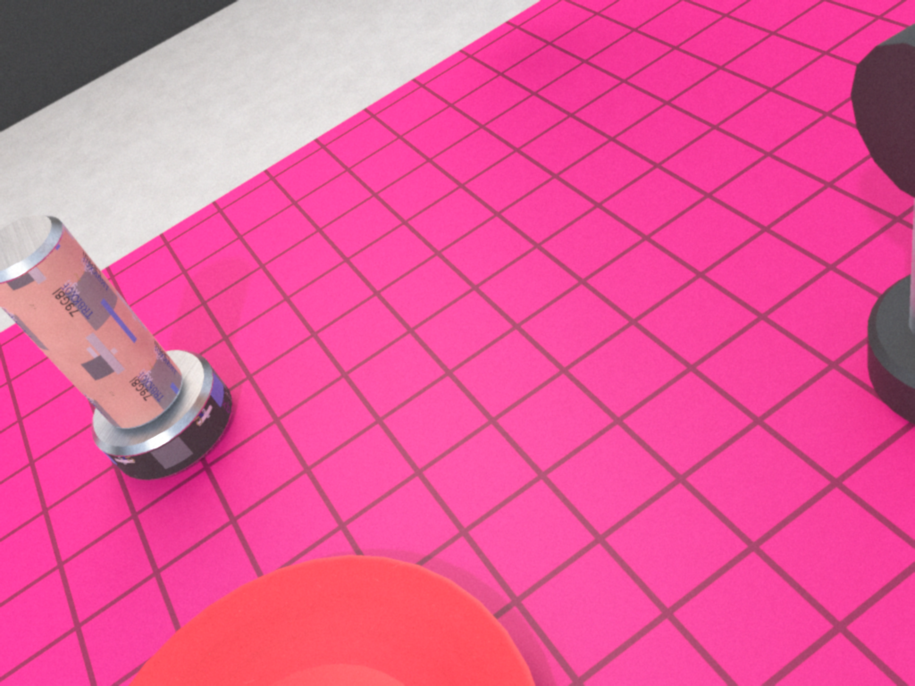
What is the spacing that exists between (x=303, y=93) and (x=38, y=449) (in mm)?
2192

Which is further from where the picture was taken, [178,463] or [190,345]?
[190,345]

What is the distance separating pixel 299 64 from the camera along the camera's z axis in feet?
9.225

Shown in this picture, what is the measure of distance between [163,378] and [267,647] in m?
0.182

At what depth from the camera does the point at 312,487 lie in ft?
1.781

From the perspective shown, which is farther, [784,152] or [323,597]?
[784,152]

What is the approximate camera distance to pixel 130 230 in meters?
2.468

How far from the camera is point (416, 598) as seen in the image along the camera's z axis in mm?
450

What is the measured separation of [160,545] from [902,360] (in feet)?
1.360

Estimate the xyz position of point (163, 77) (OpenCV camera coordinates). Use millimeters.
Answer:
(-964, -873, 3061)

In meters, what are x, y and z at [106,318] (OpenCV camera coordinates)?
(-0.196, -0.014, 0.521)

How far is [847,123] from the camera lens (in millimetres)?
609

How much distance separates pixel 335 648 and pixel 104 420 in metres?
0.230

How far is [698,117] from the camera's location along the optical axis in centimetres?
66.3

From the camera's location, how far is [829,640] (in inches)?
15.54

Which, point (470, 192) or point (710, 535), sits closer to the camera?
point (710, 535)

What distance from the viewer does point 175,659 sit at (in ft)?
1.536
